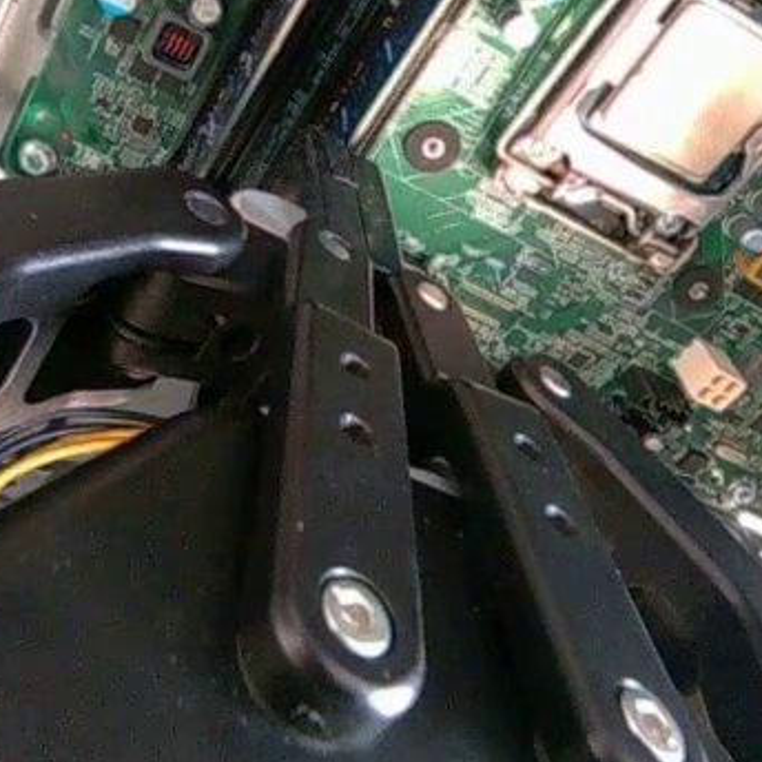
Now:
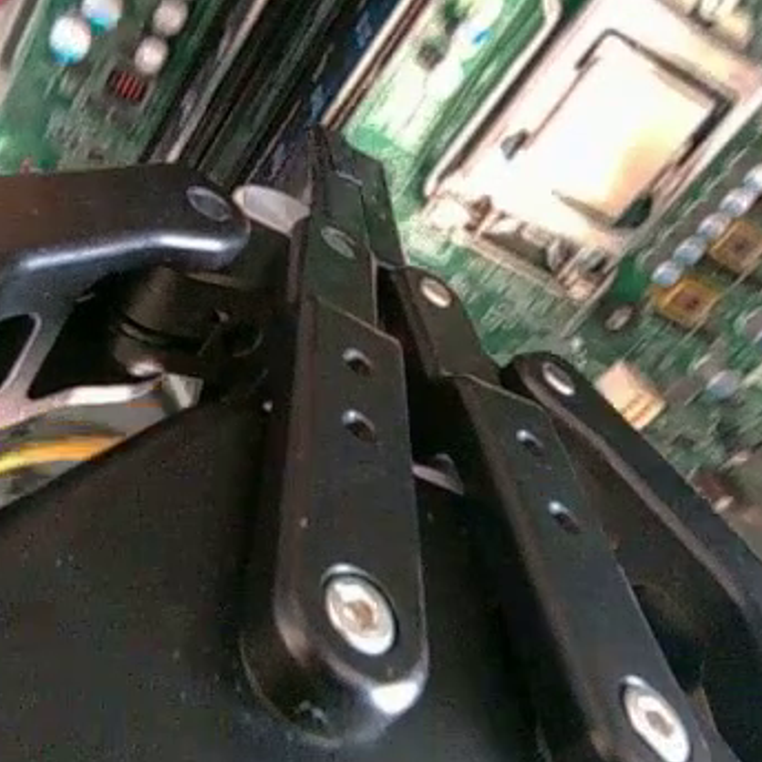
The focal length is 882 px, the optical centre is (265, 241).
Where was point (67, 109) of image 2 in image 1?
[113, 72]
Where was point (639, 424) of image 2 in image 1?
[718, 406]
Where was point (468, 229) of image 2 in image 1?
[539, 197]
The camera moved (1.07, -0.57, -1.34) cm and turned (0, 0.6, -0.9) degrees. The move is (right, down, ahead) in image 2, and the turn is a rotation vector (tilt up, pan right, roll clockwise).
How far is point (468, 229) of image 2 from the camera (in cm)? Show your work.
Same point in image 1: (539, 197)
Lens distortion: small
Corrected for the turn = (539, 197) rotated by (0, -0.6, 0.9) degrees = (530, 201)
Disparity in x = 530 - 468 = 62 px
Pixels from centre = 530 - 265 = 265 px
Depth = (focal length * move right - pixels from centre * move ahead) / disparity = (882 * 1.07 - 265 * (-1.34)) / 62 = (943.74 - (-355.1)) / 62 = 1298.84 / 62 = 20.9 cm
